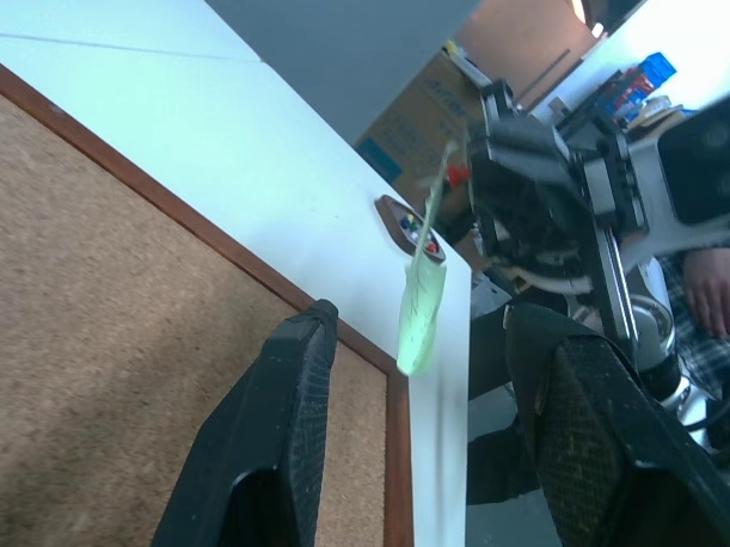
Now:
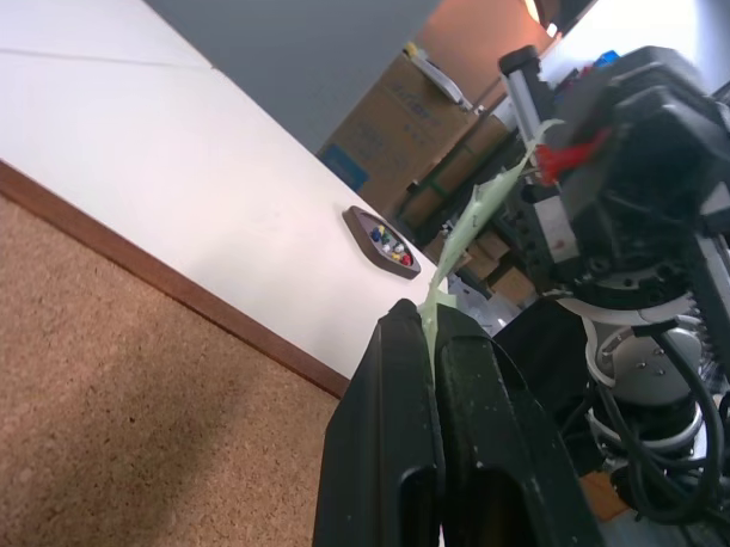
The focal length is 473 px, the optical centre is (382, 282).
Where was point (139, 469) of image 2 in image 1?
[202, 385]
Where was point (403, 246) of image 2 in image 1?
[430, 235]
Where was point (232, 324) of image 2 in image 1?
[275, 285]
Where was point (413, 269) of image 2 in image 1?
[439, 256]
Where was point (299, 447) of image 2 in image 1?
hidden
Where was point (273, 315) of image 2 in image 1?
[308, 284]
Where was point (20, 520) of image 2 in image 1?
[122, 404]
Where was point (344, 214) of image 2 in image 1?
[376, 202]
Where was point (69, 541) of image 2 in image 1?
[155, 425]
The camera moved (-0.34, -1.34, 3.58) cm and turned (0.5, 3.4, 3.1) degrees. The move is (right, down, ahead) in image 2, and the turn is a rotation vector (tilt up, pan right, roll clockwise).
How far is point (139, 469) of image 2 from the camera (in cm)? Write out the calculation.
In image 1: (202, 385)
Lens distortion: small
With the camera's turn undone = (202, 385) rotated by (-0.5, -3.4, -3.1) degrees = (175, 403)
Parallax in y = 403 - 469 = -66 px
Pixels from centre = 403 - 282 = 121 px
Depth = (focal length * move down - pixels from centre * move ahead) / parallax = (473 * (-1.34) - 121 * 3.58) / (-66) = (-633.82 - 433.18) / (-66) = -1067 / (-66) = 16.2 cm
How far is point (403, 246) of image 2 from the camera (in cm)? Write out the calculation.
In image 1: (430, 235)
Lens distortion: small
With the camera's turn undone = (430, 235) rotated by (-0.5, -3.4, -3.1) degrees = (399, 238)
Parallax in y = 238 - 246 = -8 px, too small to triangulate
Depth by eye: about 54.7 cm
